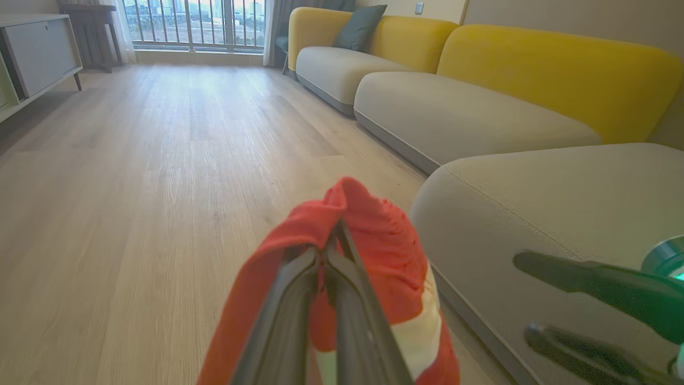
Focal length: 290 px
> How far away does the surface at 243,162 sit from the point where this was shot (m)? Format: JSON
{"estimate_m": 1.31}
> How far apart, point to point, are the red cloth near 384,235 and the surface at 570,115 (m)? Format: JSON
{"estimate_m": 1.62}
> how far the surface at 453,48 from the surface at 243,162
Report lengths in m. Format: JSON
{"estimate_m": 1.54}
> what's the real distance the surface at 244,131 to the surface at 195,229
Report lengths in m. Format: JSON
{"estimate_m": 0.88}
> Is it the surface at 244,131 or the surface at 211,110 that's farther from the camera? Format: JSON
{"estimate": "surface at 211,110"}
